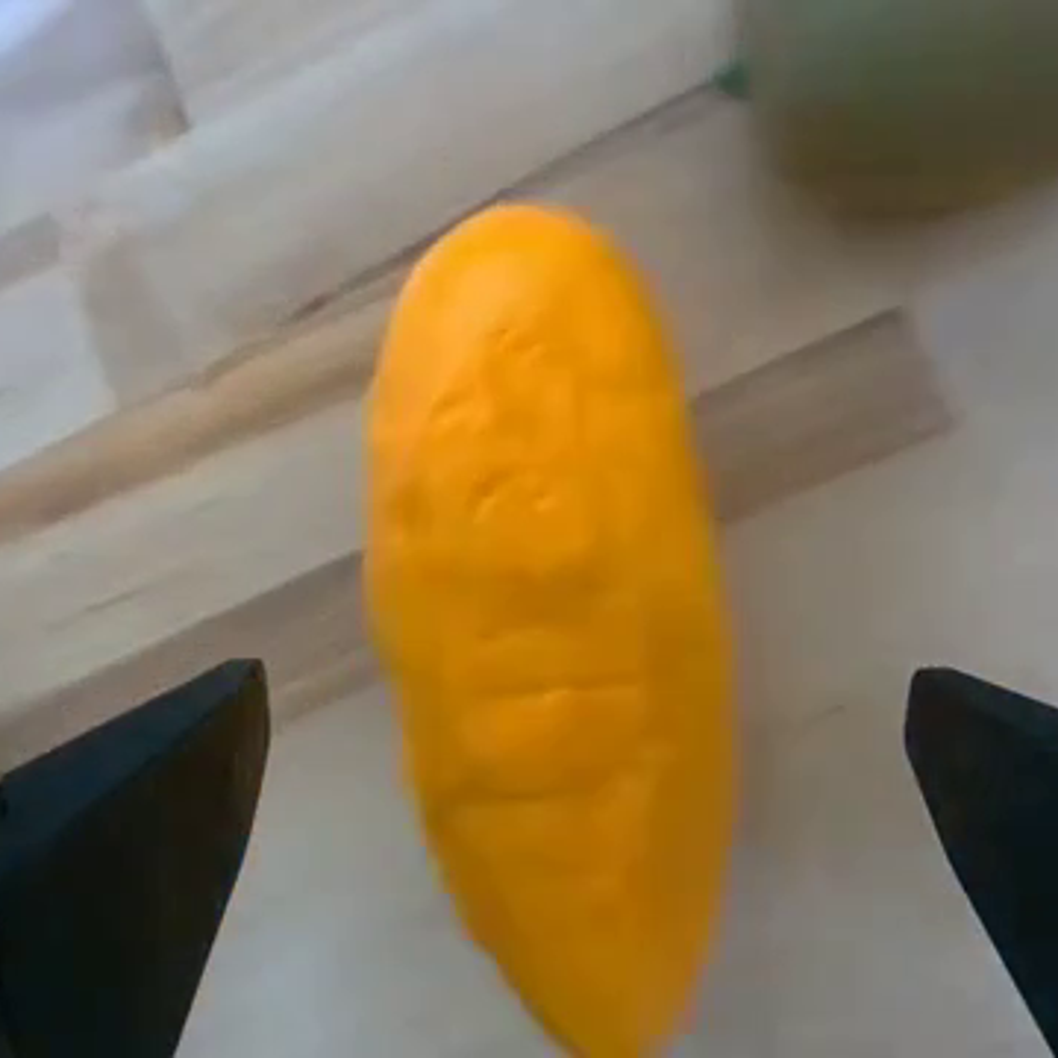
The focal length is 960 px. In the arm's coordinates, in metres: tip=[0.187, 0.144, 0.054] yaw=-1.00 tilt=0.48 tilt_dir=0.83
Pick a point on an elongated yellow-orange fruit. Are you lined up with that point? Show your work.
Elongated yellow-orange fruit: pixel (539, 518)
Going straight down, the gripper lands at: (594, 702)
Gap right in the picture ≈ -0.007 m
Gap up in the picture ≈ 0.021 m
Picture right, in the arm's axes = (cos(yaw), sin(yaw)) = (cos(-1.00), sin(-1.00)) = (0.540, -0.841)
Picture up, in the arm's axes = (-sin(yaw), cos(yaw)) = (0.841, 0.540)
Move = gap right * picture right + gap up * picture up = -0.007 * (0.540, -0.841) + 0.021 * (0.841, 0.540) = (0.014, 0.017) m
New position = tip + move = (0.187, 0.144) + (0.014, 0.017) = (0.201, 0.161) m
Distance to move = sqrt(0.014^2 + 0.017^2) = 0.022 m
Lined up (within 0.02 m)? 0.022 >= 0.02, so no
